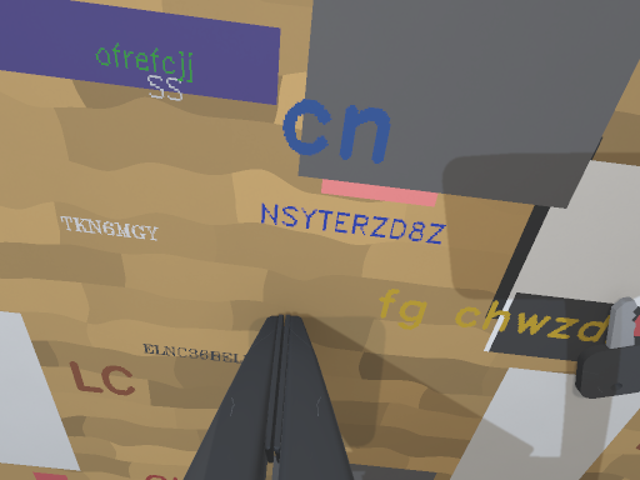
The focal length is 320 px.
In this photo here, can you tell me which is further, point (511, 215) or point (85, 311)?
point (85, 311)

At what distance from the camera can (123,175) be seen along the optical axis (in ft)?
0.310

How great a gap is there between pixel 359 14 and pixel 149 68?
5.3cm

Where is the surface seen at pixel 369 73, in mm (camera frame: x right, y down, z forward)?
(12, -41, 81)

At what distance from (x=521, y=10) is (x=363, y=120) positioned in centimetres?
4.2

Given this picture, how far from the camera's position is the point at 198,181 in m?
0.095

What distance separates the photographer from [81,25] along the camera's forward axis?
0.256 ft

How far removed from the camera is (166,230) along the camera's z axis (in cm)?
10.2

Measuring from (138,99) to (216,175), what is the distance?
0.089ft

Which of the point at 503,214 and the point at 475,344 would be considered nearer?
the point at 503,214

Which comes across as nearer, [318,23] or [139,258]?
[318,23]

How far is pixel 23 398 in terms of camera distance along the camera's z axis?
0.463ft

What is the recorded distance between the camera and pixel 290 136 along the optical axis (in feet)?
0.289

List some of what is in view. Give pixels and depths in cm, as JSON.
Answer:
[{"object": "key", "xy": [611, 358], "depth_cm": 11.6}]

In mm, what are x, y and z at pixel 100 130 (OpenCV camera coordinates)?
(-60, -30, 89)

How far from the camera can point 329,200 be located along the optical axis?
0.315 feet

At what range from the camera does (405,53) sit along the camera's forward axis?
0.079 meters

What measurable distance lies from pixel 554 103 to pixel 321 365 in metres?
0.111
